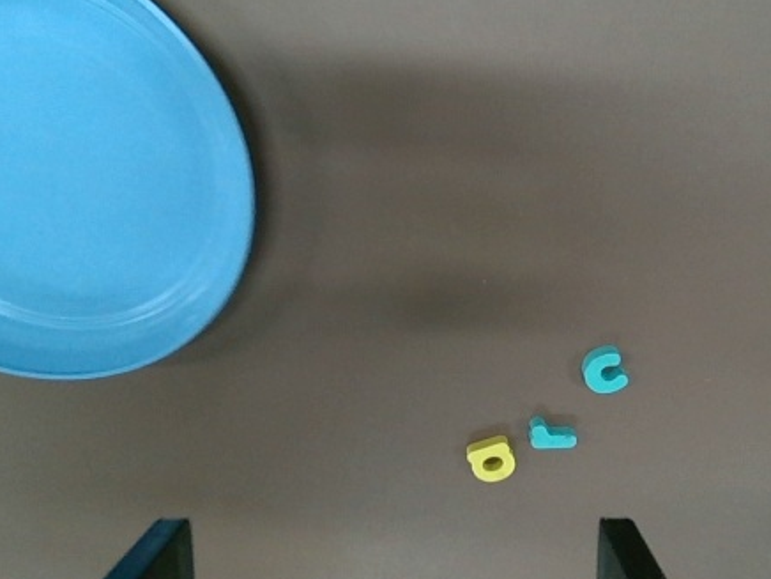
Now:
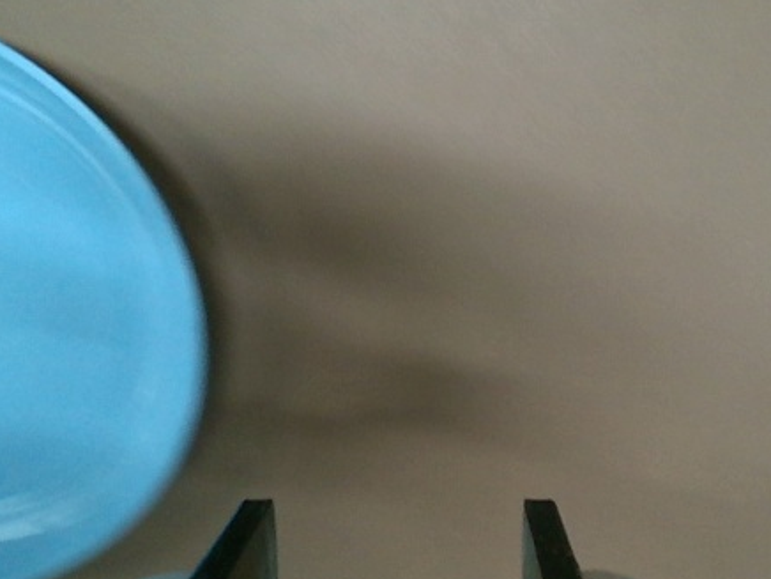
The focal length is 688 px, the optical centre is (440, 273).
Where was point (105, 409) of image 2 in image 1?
[192, 222]
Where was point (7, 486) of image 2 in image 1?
[139, 294]
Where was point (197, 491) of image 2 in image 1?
[276, 278]
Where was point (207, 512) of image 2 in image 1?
[288, 294]
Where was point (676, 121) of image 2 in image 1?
out of view
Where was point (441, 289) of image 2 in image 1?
[424, 74]
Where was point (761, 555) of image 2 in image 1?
[754, 261]
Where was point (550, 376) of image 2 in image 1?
[532, 132]
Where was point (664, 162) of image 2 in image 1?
out of view
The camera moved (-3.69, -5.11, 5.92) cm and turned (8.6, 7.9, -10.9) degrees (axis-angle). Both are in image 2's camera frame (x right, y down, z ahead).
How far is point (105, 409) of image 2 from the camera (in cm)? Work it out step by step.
Same point in image 1: (192, 222)
Lens distortion: small
Corrected for the turn = (192, 222) rotated by (-8.6, -7.9, 10.9) degrees = (86, 267)
Disparity in y = 267 - 409 = -142 px
Pixels from centre = 267 - 273 = -6 px
Depth = (focal length * move down - pixels from centre * move ahead) / disparity = (688 * (-5.11) - (-6) * 5.92) / (-142) = (-3515.68 - (-35.52)) / (-142) = -3480.16 / (-142) = 24.5 cm
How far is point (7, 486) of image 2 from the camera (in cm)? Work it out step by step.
Same point in image 1: (139, 294)
Lens distortion: small
Corrected for the turn = (139, 294) rotated by (-8.6, -7.9, 10.9) degrees = (6, 331)
Disparity in y = 331 - 486 = -155 px
Pixels from centre = 331 - 273 = 58 px
Depth = (focal length * move down - pixels from centre * move ahead) / disparity = (688 * (-5.11) - 58 * 5.92) / (-155) = (-3515.68 - 343.36) / (-155) = -3859.04 / (-155) = 24.9 cm
